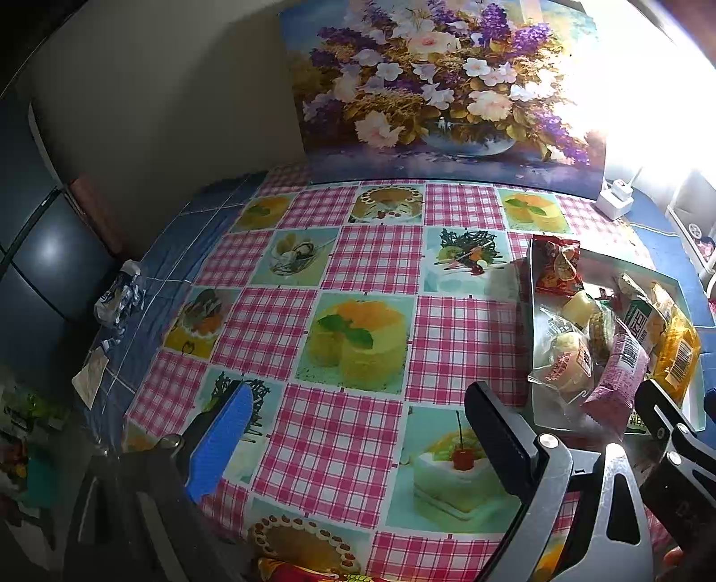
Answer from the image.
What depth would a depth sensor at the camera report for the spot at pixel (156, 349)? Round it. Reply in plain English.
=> The spot at pixel (156, 349) has a depth from the camera of 35 centimetres.
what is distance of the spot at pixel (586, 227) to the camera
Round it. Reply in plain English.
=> The camera sees the spot at pixel (586, 227) at a depth of 31 centimetres.
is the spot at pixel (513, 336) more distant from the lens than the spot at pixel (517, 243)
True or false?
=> False
